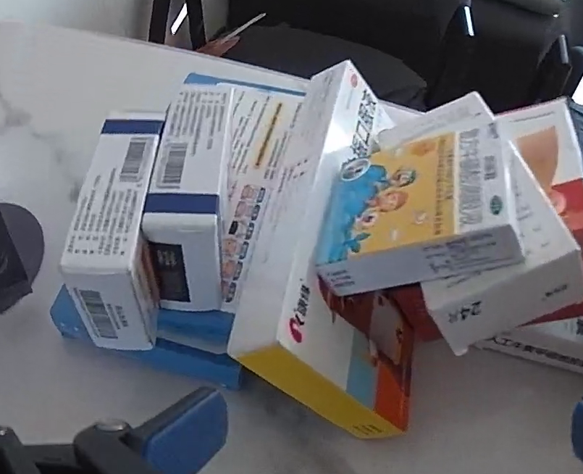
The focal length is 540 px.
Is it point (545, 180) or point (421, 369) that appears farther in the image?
point (421, 369)

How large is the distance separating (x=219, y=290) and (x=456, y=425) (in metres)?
0.141

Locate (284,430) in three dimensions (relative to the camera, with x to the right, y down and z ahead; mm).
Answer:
(-5, 94, 253)

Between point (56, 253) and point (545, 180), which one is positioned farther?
point (56, 253)

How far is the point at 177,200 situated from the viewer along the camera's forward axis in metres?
0.202

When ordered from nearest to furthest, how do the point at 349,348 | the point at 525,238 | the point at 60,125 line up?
the point at 525,238 < the point at 349,348 < the point at 60,125

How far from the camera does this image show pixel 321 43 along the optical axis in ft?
3.410

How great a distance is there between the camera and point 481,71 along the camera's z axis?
996 millimetres

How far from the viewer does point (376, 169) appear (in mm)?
237

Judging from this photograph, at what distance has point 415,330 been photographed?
0.881 feet

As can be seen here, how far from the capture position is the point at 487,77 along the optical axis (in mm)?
994

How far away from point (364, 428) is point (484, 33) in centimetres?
95.0

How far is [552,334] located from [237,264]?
0.169 metres

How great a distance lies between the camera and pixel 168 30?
2.985ft

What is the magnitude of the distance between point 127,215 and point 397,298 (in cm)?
13.5

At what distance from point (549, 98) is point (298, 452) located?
75.1cm

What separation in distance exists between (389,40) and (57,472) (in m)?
1.069

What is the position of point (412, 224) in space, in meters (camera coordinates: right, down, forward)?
(0.045, -0.005, 0.200)

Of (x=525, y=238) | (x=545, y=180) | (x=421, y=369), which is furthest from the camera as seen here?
(x=421, y=369)

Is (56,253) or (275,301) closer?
(275,301)

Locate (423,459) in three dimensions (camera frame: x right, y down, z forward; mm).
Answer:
(63, 111, 247)

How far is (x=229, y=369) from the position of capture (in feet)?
0.819

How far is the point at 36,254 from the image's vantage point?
30.3 cm
